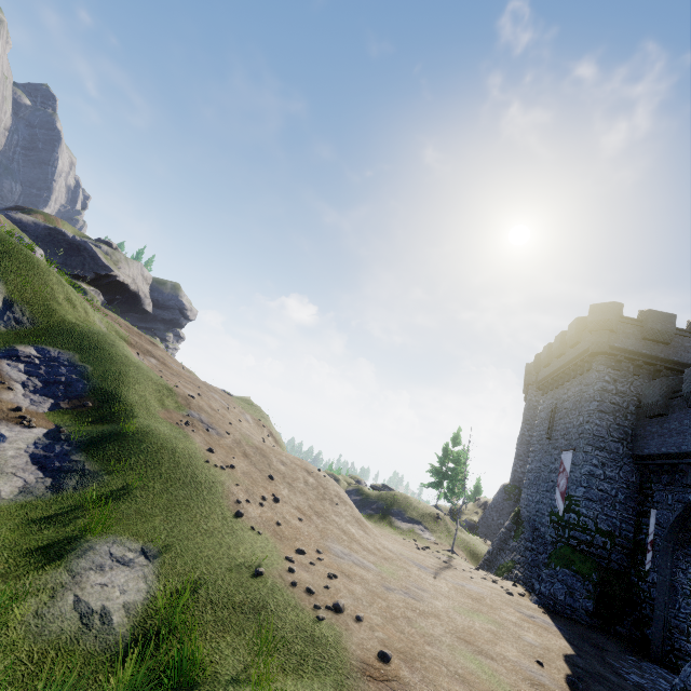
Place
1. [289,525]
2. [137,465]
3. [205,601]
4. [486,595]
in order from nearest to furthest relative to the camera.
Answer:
1. [205,601]
2. [137,465]
3. [289,525]
4. [486,595]

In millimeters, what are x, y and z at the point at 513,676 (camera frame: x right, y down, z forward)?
(4070, 8022, 8375)

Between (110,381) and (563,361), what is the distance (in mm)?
28564

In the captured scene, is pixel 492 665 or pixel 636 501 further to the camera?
pixel 636 501

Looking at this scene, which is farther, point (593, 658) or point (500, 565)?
point (500, 565)

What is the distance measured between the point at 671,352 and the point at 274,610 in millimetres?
24332

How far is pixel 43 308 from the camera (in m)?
19.6

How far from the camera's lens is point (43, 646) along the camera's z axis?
18.6 feet

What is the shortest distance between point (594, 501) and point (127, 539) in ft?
70.6

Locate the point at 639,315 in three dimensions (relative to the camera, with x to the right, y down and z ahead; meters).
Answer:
(18.12, -1.83, 21.28)

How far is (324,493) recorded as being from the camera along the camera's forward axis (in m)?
17.7

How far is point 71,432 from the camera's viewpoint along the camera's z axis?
12.0m

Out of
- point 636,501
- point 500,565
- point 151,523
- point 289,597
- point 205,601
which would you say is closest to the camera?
point 205,601

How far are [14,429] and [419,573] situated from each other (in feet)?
51.5

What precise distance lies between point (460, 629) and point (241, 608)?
260 inches

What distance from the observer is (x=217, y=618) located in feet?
23.7

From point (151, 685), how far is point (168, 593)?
5.36ft

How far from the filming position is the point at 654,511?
16.6m

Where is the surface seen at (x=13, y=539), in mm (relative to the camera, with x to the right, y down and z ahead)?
(-7023, 4100, 7309)

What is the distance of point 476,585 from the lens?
1617 cm

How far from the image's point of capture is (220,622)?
715 centimetres

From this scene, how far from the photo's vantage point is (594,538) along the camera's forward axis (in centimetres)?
1798

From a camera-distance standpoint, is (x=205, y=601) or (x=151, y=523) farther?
(x=151, y=523)
